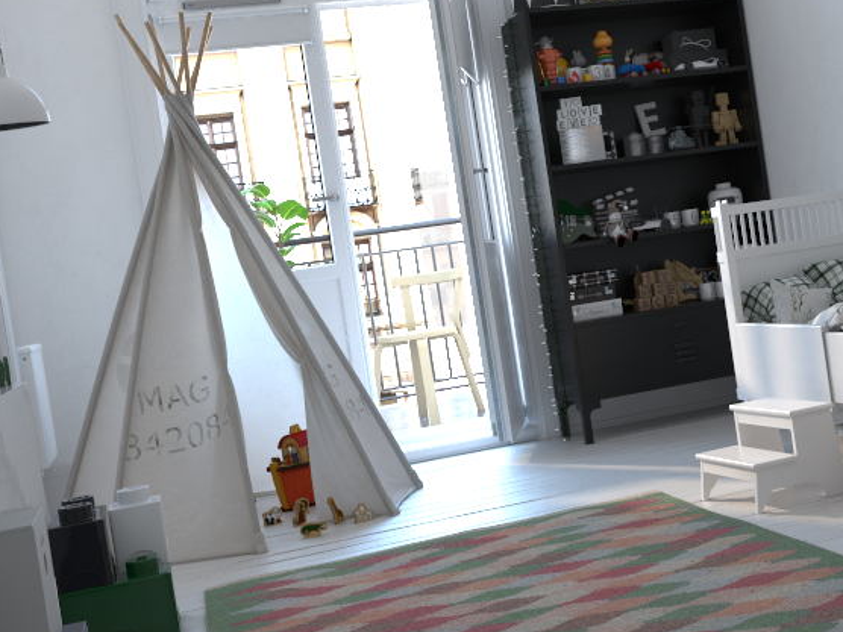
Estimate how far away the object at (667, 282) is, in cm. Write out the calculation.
Opposite edges: (634, 285), (701, 285)
True span ≈ 27.5 cm
Span in pixels = 701 − 634 = 67 px
Focal length ≈ 1340 px
Depth = focal length × true span ÷ span in pixels = 1340 × 27.5 ÷ 67 = 550.0 cm
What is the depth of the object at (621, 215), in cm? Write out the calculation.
Opposite edges: (617, 190), (630, 240)
True span ≈ 21.1 cm
Span in pixels = √((630 − 617)² + (240 − 190)²) = 52 px
Depth = focal length × true span ÷ span in pixels = 1340 × 21.1 ÷ 52 = 543.7 cm
